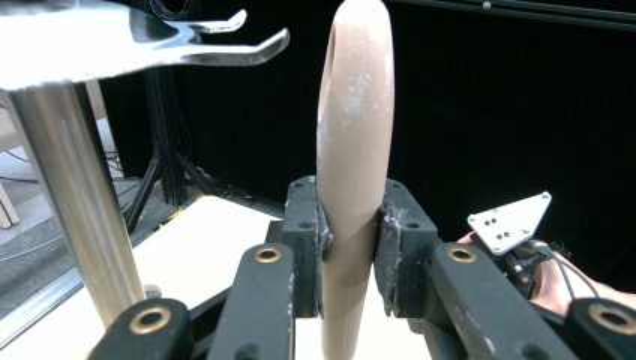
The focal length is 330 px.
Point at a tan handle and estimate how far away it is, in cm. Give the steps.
Position in the image: (353, 150)
Edges: (316, 177), (384, 181)
Size in the image = sqrt((384 - 316)**2 + (181 - 177)**2) = 68 px
Actual size ~ 1.8 cm
Distance from the camera = focal length * actual size / size in the image = 330 * 1.8 / 68 = 8.7 cm
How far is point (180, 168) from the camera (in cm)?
151.1
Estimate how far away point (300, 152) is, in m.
1.268
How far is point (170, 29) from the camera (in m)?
0.087
